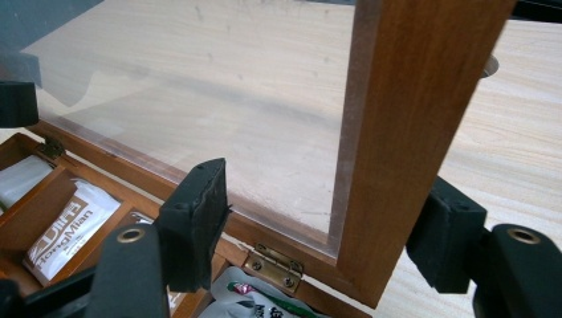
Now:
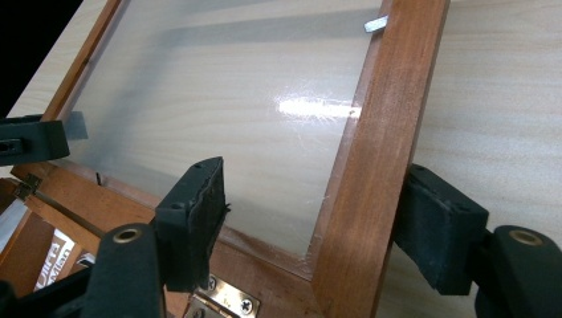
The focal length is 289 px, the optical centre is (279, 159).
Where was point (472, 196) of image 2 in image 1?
hidden
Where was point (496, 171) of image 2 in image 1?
hidden
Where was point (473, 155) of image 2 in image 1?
hidden
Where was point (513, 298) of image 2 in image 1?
on the gripper
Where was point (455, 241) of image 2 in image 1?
on the gripper
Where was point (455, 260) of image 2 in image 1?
on the gripper
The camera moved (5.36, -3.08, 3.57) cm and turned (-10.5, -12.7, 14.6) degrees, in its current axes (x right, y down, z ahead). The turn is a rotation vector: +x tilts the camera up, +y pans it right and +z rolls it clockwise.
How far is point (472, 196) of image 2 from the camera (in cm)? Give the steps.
In image 1: hidden, so can't triangulate
Estimated depth ≈ 11.6 cm
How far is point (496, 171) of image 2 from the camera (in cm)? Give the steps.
In image 1: hidden, so can't triangulate
Estimated depth ≈ 11.5 cm
